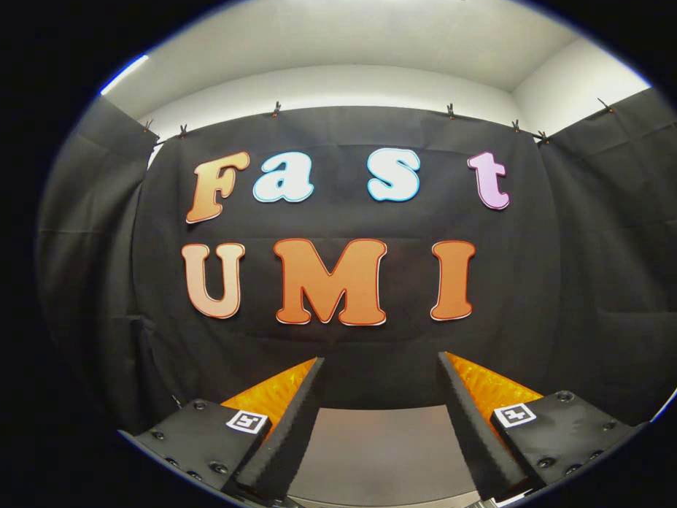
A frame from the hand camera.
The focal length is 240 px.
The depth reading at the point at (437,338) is 72 cm.
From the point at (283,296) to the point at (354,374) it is 40 cm.
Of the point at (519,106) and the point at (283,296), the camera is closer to the point at (283,296).
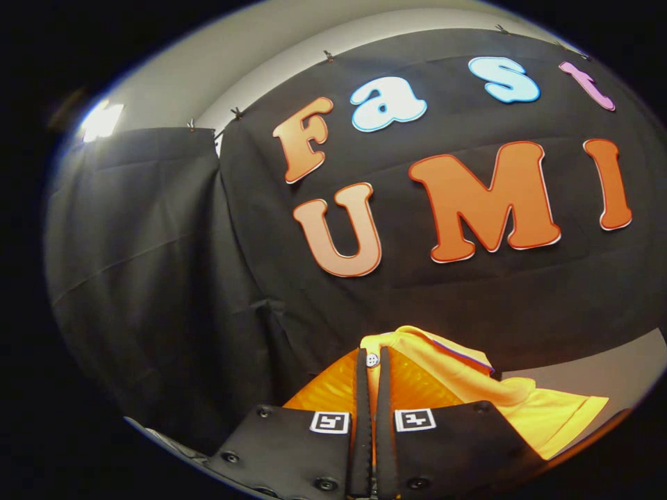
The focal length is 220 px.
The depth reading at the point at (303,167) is 74 cm.
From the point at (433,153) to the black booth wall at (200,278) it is 96 cm.
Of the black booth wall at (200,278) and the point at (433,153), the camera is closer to the point at (433,153).
